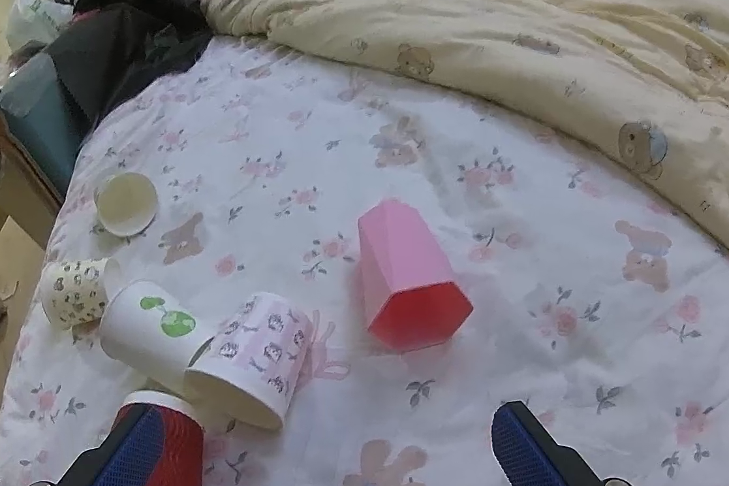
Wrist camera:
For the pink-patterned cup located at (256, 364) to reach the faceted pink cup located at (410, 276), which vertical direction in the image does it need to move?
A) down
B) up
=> B
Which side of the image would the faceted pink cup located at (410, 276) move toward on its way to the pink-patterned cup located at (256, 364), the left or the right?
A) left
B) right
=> A
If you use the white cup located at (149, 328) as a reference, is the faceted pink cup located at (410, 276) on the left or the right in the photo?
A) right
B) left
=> A
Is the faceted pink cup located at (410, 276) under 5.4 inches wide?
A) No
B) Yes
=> B
